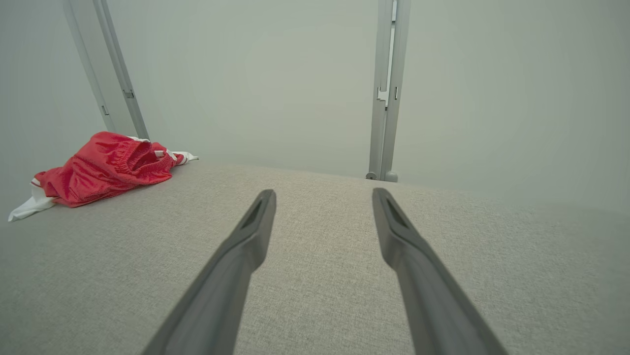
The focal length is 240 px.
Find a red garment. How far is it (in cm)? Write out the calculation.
Position in the image: (116, 164)
Edge pixels: (99, 132), (117, 195)
Size in pixels = √((117 - 99)² + (195 - 132)²) = 66 px
Actual size ≈ 12.7 cm
Distance from the camera = focal length × actual size / size in pixels = 240 × 12.7 / 66 = 46.2 cm
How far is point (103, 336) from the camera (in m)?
0.218
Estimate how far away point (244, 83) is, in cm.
80.2
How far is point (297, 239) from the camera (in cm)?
31.0
